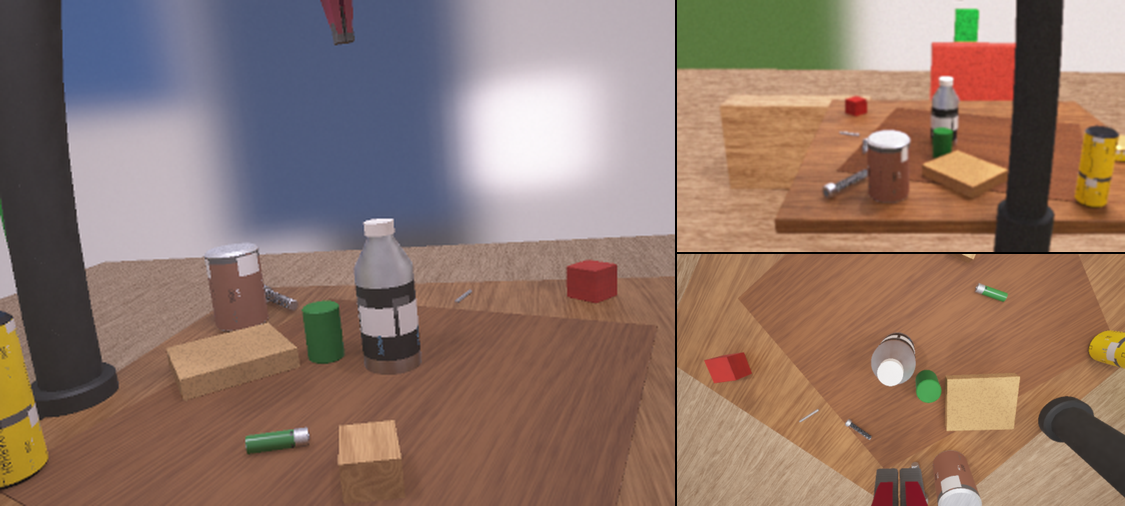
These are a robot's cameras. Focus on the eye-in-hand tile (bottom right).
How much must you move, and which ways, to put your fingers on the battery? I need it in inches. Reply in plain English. From the current fingertip position, the battery is reached by moving 5.9 in right, 3.0 in up and 11.9 in forward.
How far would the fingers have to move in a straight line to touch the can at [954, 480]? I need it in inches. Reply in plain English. The separation between the fingertips and the can at [954, 480] measures 13.1 in.
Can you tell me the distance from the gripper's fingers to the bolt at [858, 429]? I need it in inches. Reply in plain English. Distance from the claw tips to the bolt at [858, 429] is estimated at 14.5 in.
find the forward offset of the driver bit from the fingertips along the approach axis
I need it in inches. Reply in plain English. The forward distance from the fingertips along the gripper's axis to the driver bit is 12.9 in.
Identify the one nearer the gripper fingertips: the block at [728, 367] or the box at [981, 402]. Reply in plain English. Among the block at [728, 367] and the box at [981, 402], the end effector's fingertips are closer to the box.
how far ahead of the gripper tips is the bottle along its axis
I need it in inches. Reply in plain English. Depth-wise, along the approach, the bottle lies in front of the fingers by 7.7 in.
